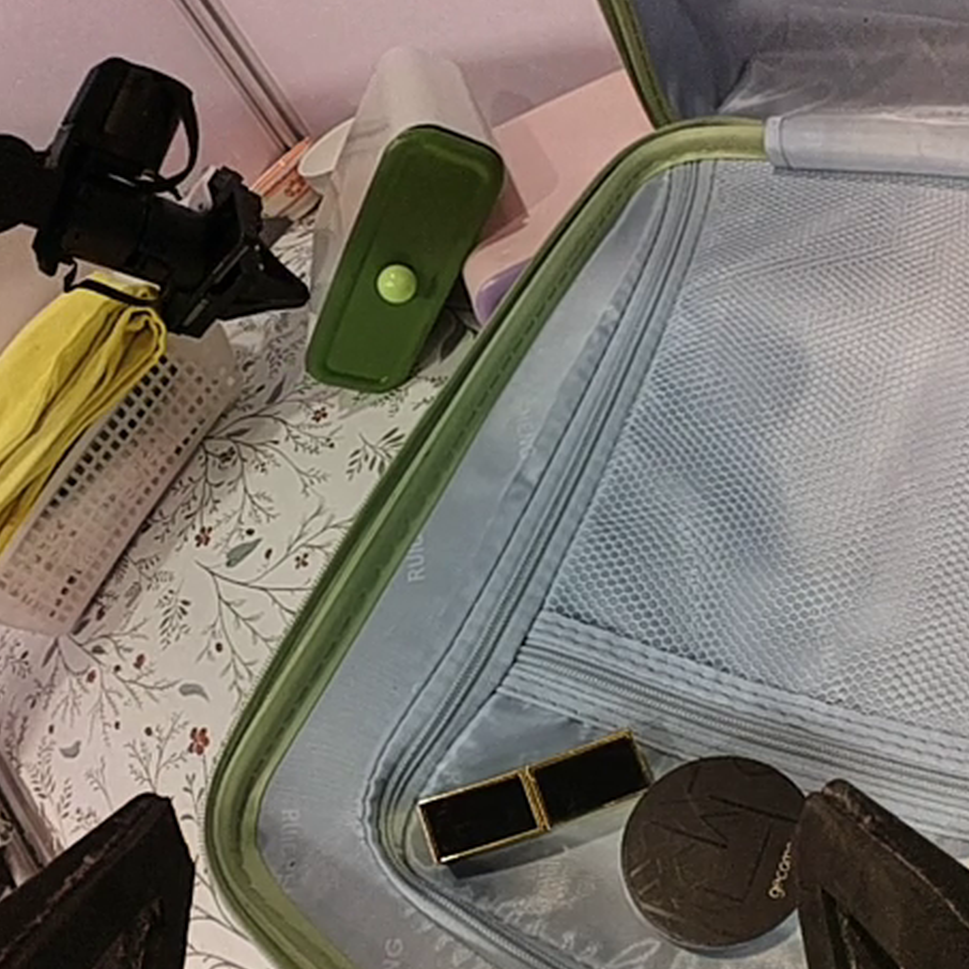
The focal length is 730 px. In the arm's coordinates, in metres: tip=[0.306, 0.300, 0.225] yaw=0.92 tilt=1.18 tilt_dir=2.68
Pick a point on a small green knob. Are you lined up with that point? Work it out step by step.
Small green knob: at (396, 283)
Going straight down, the gripper lands at: (677, 899)
Error right in the image ≈ -0.112 m
Error up in the image ≈ 0.346 m
Image right, in the arm's axes = (cos(yaw), sin(yaw)) = (cos(0.92), sin(0.92)) = (0.606, 0.796)
Image up, in the arm's axes = (-sin(yaw), cos(yaw)) = (-0.796, 0.606)
Move = error right × image right + error up × image up = -0.112 × (0.606, 0.796) + 0.346 × (-0.796, 0.606) = (-0.343, 0.121) m
Target = tip + move = (0.306, 0.300) + (-0.343, 0.121) = (-0.037, 0.421) m
Length of the move = √((-0.343)² + 0.121²) = 0.364 m
Lined up (within 0.02 m)? 0.364 ≥ 0.02, so no
